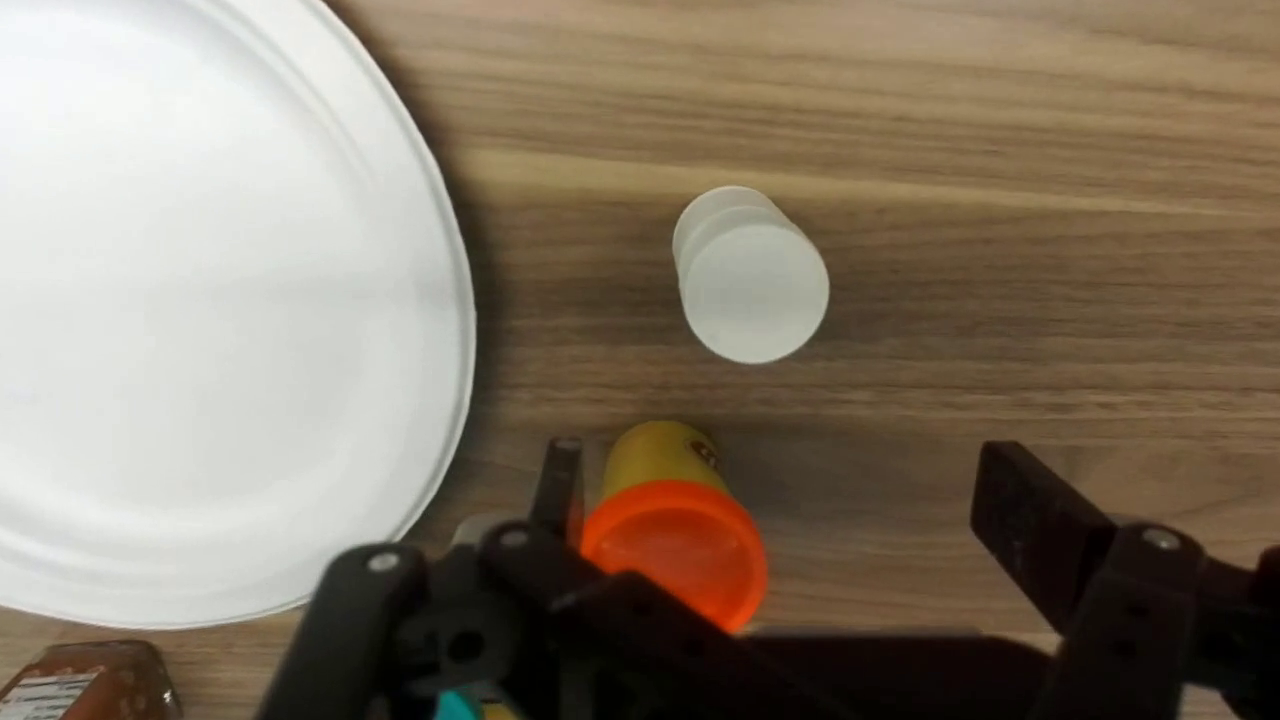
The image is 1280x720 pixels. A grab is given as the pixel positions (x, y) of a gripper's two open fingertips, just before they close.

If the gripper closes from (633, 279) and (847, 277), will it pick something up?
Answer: Yes

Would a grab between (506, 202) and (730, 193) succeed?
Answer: No

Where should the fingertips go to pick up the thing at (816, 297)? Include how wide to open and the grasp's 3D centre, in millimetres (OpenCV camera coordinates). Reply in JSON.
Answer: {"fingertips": [[646, 308], [839, 214]], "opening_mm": 54, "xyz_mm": [25, -26, 188]}

